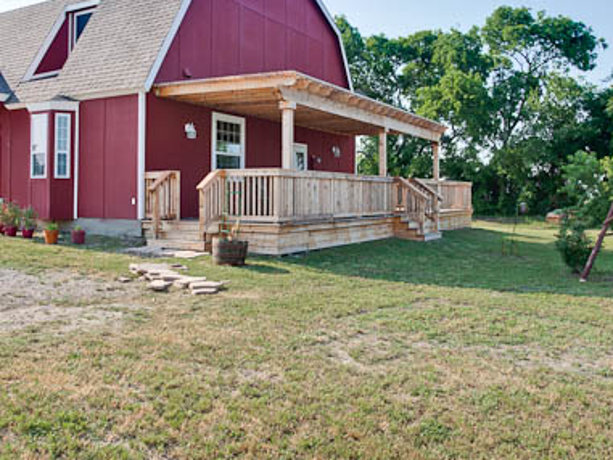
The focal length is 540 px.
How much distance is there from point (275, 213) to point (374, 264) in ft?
6.21

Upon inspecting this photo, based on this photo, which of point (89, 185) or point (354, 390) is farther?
point (89, 185)

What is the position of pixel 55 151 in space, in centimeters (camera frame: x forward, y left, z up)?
(1166, 562, 175)

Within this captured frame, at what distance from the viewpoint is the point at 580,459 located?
283cm

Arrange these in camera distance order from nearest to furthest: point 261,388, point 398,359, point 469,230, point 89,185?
point 261,388 < point 398,359 < point 89,185 < point 469,230

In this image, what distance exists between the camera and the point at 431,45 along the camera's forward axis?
29.2 m

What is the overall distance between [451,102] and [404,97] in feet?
14.3

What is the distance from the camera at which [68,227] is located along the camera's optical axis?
12.1m

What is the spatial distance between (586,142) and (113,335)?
26331 millimetres

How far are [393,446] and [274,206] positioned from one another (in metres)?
6.78

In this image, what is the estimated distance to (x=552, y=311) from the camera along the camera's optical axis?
597 cm

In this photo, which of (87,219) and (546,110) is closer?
(87,219)

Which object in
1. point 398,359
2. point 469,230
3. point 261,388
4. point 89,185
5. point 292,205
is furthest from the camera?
point 469,230

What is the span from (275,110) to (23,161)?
6379 millimetres

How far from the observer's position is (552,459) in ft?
9.26

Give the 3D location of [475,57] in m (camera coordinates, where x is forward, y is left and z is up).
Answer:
(28.25, -8.93, 9.20)

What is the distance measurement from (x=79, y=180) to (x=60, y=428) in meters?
10.0

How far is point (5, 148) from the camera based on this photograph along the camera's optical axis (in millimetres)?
13302

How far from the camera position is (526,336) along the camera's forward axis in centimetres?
491

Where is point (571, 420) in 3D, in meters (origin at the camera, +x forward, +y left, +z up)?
(3.24, -1.51, -1.08)

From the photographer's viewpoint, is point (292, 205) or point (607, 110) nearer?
point (292, 205)

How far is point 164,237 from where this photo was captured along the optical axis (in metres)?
10.4

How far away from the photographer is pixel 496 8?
28.1 metres
